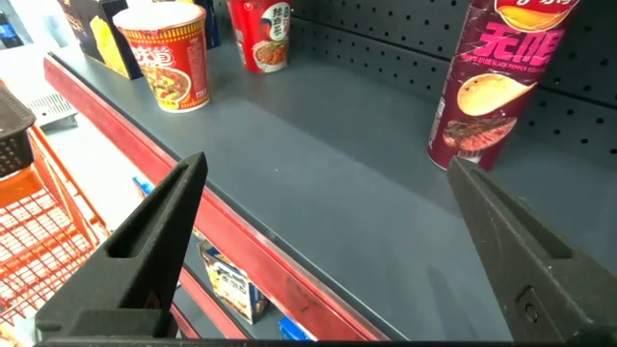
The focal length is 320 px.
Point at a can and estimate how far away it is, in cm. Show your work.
Position in the image: (260, 15)
Opposite edges: (235, 36), (287, 36)
Size in pixels = 287 − 235 = 52 px
Real size ≈ 7.2 cm
Depth = focal length × real size / size in pixels = 320 × 7.2 / 52 = 44.3 cm
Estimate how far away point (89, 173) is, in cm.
154.6
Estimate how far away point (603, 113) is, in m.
0.300
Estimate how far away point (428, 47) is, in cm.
38.7
